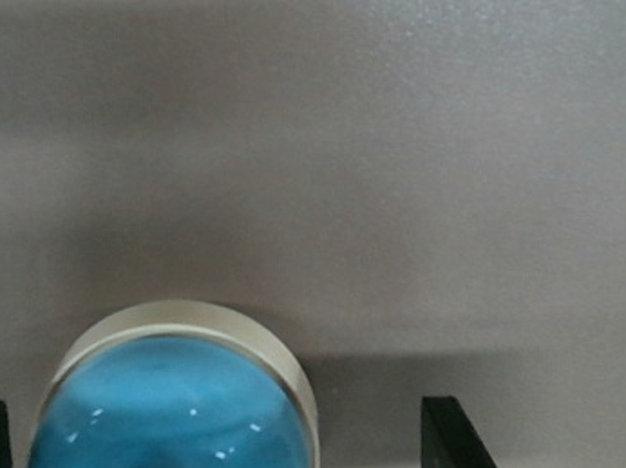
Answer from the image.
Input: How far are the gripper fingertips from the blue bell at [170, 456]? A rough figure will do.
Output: 4 cm
